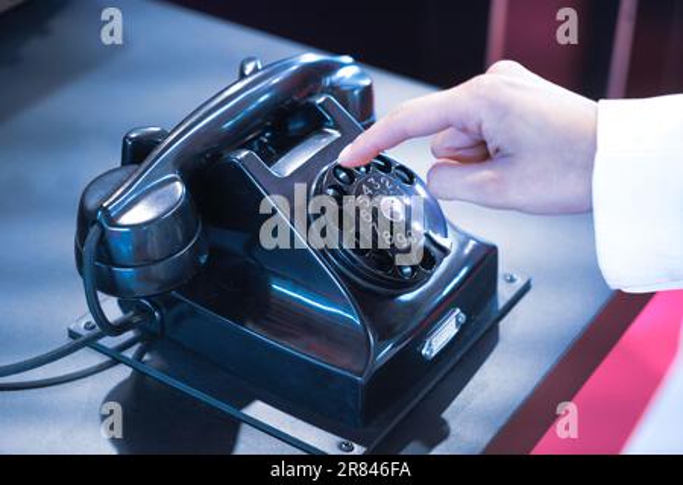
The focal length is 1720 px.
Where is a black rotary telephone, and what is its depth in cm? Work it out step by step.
Pixel: (298, 288)
Opposite edges: (125, 158), (468, 346)
Size in pixels = sqrt((468 - 125)**2 + (346 - 158)**2) = 391 px
True size ~ 21.0 cm
Depth = focal length * true size / size in pixels = 1720 * 21.0 / 391 = 92.4 cm
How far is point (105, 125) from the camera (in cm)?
117.7
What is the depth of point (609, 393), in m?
1.175
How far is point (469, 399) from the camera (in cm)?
92.7
